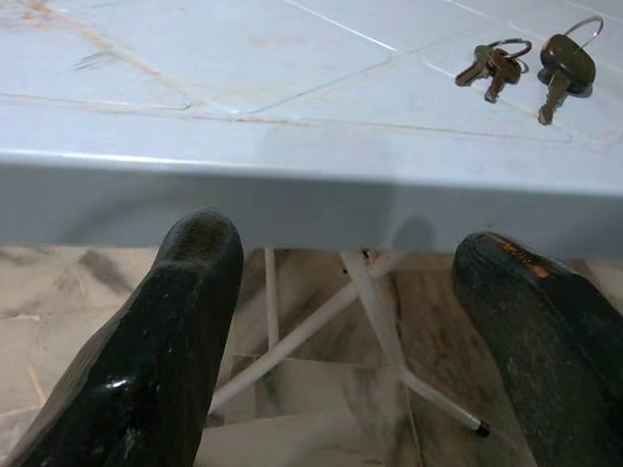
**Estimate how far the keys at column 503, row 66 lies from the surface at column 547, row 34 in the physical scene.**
roughly 0.08 m

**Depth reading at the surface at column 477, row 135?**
roughly 0.18 m

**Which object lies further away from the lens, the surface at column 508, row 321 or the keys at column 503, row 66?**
the keys at column 503, row 66

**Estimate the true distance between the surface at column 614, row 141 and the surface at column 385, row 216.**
roughly 0.12 m

